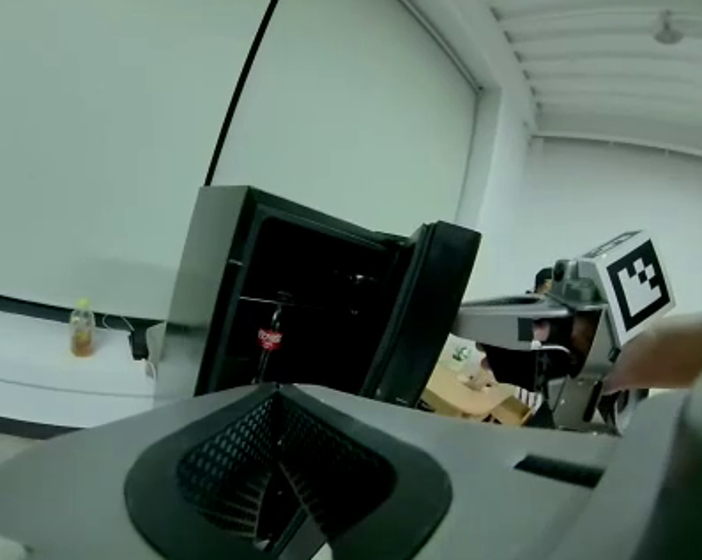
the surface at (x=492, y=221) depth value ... 2.10 metres.
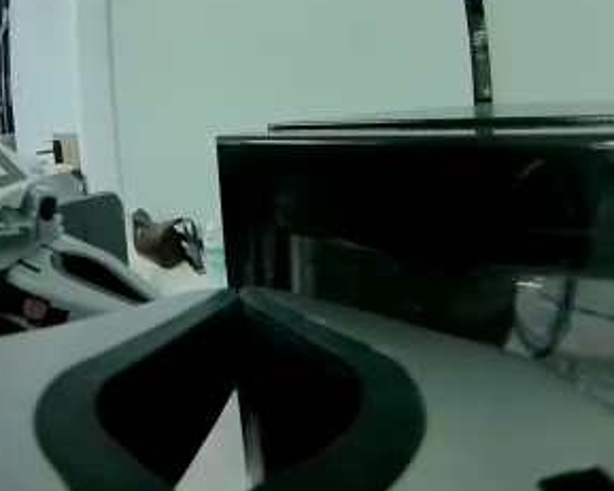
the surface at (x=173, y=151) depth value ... 1.28 metres.
